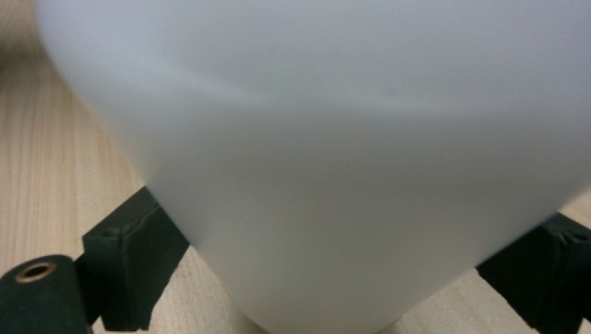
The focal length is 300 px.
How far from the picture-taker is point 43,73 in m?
0.215

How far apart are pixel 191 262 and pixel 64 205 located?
77mm

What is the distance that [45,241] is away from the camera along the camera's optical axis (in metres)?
0.142

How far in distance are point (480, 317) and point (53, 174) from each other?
21.9cm

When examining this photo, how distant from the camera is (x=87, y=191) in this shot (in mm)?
158

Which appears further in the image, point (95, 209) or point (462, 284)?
point (95, 209)

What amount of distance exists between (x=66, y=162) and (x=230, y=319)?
130mm

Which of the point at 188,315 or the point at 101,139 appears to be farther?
the point at 101,139

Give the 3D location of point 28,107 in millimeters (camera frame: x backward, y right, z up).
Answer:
(-194, -172, 38)

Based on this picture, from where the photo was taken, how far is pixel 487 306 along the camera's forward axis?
0.407 ft

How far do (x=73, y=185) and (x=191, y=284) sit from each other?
0.089 meters

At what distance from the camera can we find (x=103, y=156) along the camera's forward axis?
17.1 centimetres

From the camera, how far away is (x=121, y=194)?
0.514ft

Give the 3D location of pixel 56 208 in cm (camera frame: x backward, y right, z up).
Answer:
(-15.2, -12.1, -2.1)

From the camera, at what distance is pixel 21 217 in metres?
0.149

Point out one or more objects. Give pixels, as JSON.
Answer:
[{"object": "cup", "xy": [335, 139]}]

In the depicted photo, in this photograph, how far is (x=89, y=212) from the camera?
151 mm

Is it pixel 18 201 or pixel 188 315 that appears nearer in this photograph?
pixel 188 315
